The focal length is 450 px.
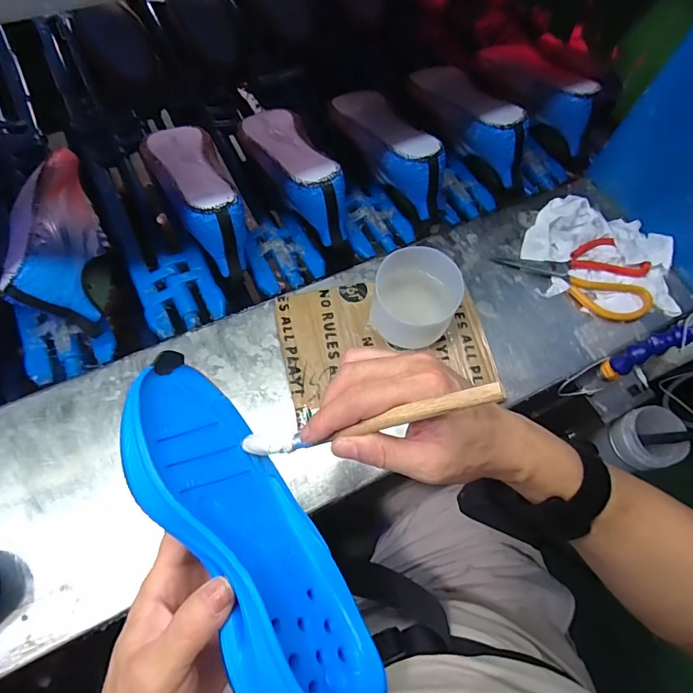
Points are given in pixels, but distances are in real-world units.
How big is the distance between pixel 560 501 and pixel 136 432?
272 millimetres

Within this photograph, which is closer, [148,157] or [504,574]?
[504,574]

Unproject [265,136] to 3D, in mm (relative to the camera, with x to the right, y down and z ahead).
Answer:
(-112, -288, 613)

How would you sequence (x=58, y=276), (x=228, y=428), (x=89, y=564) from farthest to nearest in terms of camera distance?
1. (x=58, y=276)
2. (x=89, y=564)
3. (x=228, y=428)

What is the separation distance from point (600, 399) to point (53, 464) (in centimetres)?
63.8

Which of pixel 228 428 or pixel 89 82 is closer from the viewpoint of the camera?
pixel 228 428

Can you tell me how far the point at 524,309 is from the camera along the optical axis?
56.2 centimetres

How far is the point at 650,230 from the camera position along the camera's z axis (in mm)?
624

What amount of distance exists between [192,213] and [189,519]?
36.0cm

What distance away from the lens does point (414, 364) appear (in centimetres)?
27.7

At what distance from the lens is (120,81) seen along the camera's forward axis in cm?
72.6

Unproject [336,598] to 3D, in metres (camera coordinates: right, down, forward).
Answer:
(-0.006, 0.158, 0.279)

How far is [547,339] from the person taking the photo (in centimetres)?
54.3

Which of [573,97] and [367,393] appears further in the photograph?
[573,97]

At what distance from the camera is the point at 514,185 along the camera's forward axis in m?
0.667

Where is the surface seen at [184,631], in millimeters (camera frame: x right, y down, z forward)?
(-86, 151, 237)

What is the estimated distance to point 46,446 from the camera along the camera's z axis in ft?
1.469

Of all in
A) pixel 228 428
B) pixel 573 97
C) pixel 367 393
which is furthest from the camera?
pixel 573 97

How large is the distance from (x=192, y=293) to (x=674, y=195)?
635 millimetres

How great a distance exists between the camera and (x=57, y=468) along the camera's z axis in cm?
43.7

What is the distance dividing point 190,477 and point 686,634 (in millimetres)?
355

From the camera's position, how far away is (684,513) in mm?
307
